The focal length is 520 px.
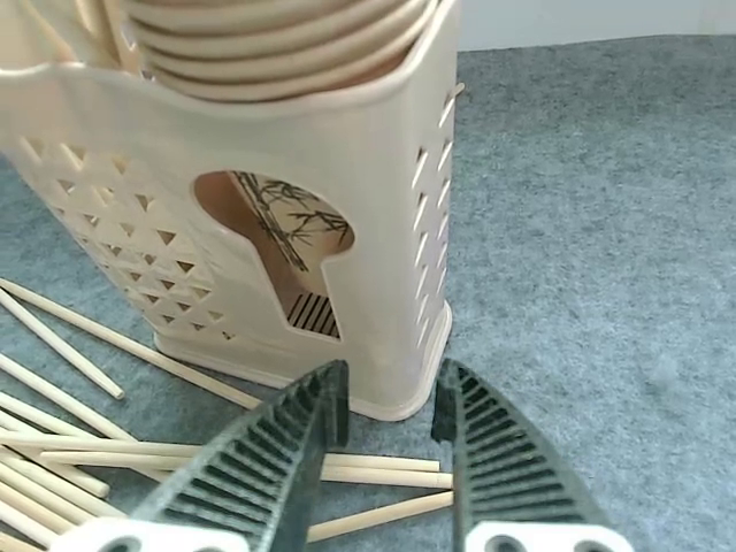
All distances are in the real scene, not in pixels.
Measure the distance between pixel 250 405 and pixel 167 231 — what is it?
9.8 centimetres

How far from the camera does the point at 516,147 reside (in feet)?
1.118

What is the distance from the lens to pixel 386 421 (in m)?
0.226

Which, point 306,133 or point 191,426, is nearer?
point 306,133

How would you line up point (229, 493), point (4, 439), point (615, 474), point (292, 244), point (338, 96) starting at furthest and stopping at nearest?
point (4, 439) → point (615, 474) → point (292, 244) → point (338, 96) → point (229, 493)

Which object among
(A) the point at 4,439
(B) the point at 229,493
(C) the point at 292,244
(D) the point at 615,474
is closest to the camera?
(B) the point at 229,493

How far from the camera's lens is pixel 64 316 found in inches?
10.82

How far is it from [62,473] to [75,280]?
0.118 metres

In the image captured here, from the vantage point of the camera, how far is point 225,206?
6.13 inches

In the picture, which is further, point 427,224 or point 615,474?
point 615,474

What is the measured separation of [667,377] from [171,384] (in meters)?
0.226

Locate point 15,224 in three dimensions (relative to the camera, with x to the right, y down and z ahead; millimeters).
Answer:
(-233, -33, 331)

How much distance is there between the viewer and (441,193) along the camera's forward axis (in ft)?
0.574

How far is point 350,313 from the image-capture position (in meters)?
0.173

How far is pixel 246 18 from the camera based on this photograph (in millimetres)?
99

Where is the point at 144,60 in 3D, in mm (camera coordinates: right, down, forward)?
(-54, -49, 118)

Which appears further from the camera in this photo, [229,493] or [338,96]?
[338,96]

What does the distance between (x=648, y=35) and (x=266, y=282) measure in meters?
0.398

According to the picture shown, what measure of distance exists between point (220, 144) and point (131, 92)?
2.2 centimetres

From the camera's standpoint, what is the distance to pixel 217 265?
17.6cm

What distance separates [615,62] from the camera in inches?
15.67

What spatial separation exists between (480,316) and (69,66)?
0.196 metres

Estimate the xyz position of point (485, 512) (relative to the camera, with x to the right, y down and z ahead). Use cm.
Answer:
(1.7, 3.7, 8.3)
